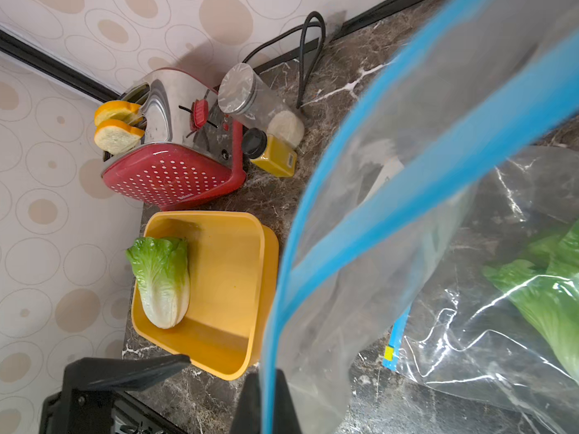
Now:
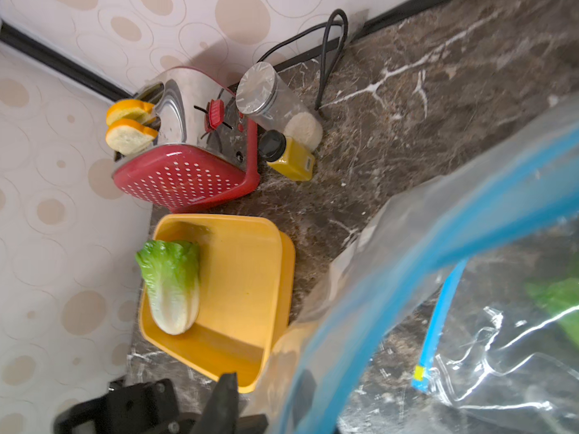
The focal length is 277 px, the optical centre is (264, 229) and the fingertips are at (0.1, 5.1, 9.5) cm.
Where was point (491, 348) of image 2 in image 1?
[451, 327]
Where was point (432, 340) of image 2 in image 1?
[400, 322]
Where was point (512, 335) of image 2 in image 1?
[469, 314]
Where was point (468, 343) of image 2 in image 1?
[433, 324]
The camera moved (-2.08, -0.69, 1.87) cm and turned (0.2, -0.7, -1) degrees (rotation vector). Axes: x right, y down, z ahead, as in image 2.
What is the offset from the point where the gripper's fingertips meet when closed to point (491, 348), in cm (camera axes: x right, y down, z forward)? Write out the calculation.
In image 1: (451, 327)
Lens distortion: small
Corrected for the turn = (451, 327) rotated by (-0.2, 0.7, 1) degrees = (454, 332)
Parallax in x = 454 - 491 = -37 px
Pixels from centre = 454 - 264 = 190 px
Depth = (focal length * move right - pixels from centre * move ahead) / parallax = (277 * (-2.08) - 190 * 1.87) / (-37) = (-576.16 - 355.3) / (-37) = -931.46 / (-37) = 25.2 cm
Right of the camera ~ 20.8 cm
Down from the camera ~ 10.2 cm
Offset = (right, down, depth) - fingertips = (20.8, 10.2, 25.2) - (0.1, 5.1, 9.5) = (20.7, 5.1, 15.7) cm
Between the fingers? no
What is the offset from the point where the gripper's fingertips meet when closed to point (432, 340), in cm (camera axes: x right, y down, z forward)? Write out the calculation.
In image 1: (400, 322)
Lens distortion: small
Corrected for the turn = (400, 322) rotated by (-0.2, 0.7, 1) degrees = (403, 326)
Parallax in x = 403 - 432 = -29 px
Pixels from centre = 403 - 264 = 139 px
Depth = (focal length * move right - pixels from centre * move ahead) / parallax = (277 * (-2.08) - 139 * 1.87) / (-29) = (-576.16 - 259.93) / (-29) = -836.09 / (-29) = 28.8 cm
Right of the camera ~ 17.5 cm
Down from the camera ~ 10.8 cm
Offset = (right, down, depth) - fingertips = (17.5, 10.8, 28.8) - (0.1, 5.1, 9.5) = (17.4, 5.7, 19.3) cm
Between the fingers? no
